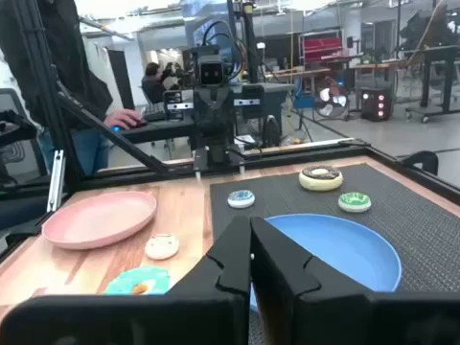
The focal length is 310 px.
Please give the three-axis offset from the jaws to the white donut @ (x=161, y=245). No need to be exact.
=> 0.09 m to the left, 0.20 m down, 0.29 m forward
